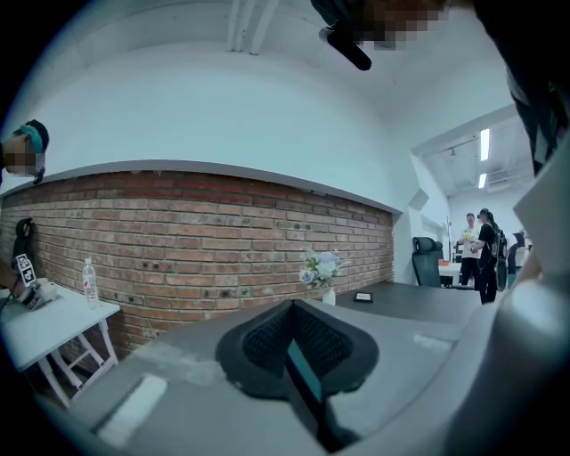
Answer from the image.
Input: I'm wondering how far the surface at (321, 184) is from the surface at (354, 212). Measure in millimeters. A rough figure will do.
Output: 421 millimeters
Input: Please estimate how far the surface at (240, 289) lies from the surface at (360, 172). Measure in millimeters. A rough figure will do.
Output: 1023 millimeters
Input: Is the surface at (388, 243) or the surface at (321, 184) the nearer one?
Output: the surface at (321, 184)
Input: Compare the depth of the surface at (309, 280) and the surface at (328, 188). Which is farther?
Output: the surface at (328, 188)
